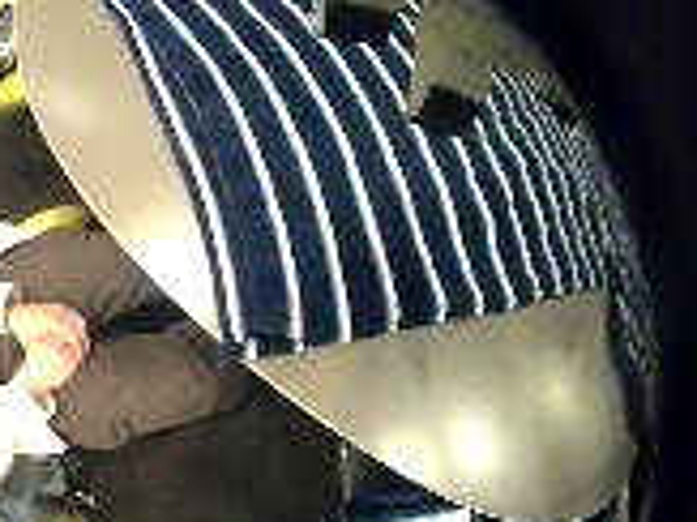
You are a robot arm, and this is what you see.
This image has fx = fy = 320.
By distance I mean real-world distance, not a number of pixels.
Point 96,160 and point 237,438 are 98 centimeters apart.
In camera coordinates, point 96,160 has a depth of 20 centimeters.
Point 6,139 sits 92 centimeters from the camera.
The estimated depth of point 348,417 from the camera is 21 centimeters.
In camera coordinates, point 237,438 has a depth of 93 centimeters.
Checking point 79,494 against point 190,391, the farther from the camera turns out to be point 79,494.
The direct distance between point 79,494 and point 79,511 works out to 11 centimeters.
